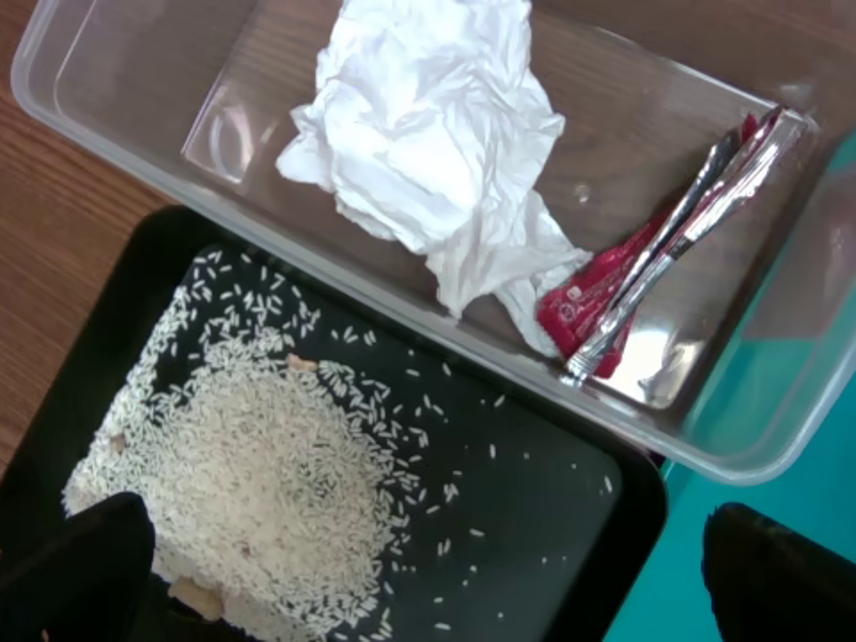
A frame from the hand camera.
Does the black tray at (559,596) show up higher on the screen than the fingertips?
no

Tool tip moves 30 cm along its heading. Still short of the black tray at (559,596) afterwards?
no

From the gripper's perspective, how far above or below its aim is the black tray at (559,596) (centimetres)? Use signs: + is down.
16.6

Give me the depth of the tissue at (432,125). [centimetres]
26.7

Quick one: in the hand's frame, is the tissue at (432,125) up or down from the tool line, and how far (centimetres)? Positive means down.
-3.6

